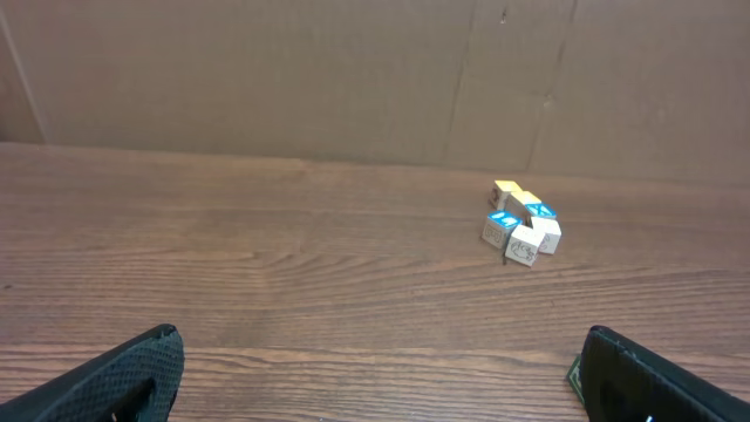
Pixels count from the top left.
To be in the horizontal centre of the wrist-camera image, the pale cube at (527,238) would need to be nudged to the left.
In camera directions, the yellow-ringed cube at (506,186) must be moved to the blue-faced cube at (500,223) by 1.3 inches to the left, 1.8 inches down and 3.2 inches back.
